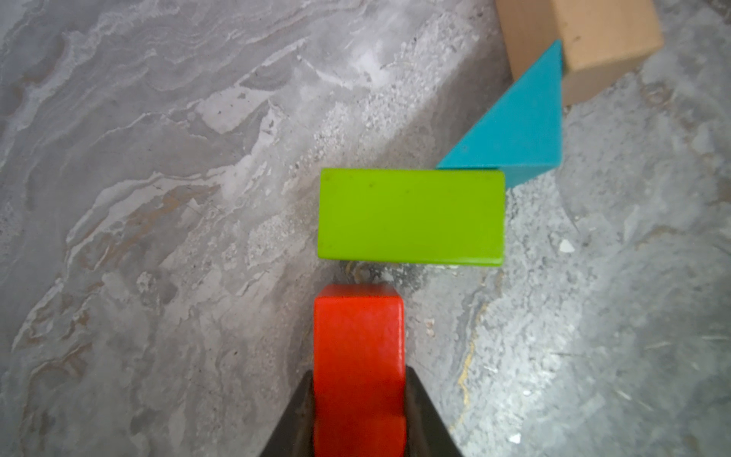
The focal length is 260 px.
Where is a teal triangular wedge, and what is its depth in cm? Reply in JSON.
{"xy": [514, 130], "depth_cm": 8.2}
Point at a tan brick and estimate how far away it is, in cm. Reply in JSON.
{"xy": [592, 35], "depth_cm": 7.9}
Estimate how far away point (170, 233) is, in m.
0.115
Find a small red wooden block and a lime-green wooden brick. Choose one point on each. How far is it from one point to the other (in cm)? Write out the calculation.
Small red wooden block: pixel (358, 357), depth ≈ 7.9 cm
Lime-green wooden brick: pixel (412, 216), depth ≈ 8.2 cm
Offset in the image plane ≈ 4.4 cm
Depth offset = 8.2 − 7.9 = 0.3 cm
Total distance = √(offset in the image plane² + depth offset²) = √(4.4² + 0.3²) = 4.4 cm
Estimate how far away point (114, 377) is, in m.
0.113
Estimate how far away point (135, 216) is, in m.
0.117
